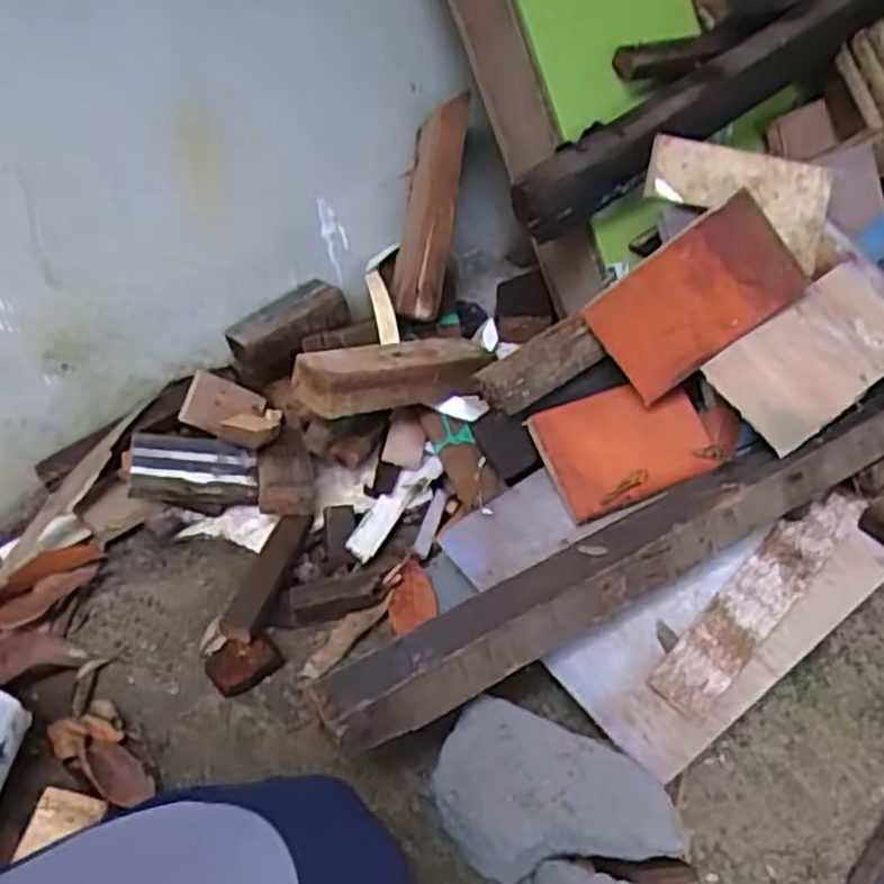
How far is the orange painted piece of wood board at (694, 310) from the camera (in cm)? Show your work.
Edges: (610, 357), (779, 236)
True span ≈ 19.8 cm
Span in pixels = √((779 − 610)² + (357 − 236)²) = 208 px
Focal length ≈ 840 px
Depth = focal length × true span ÷ span in pixels = 840 × 19.8 ÷ 208 = 80.0 cm
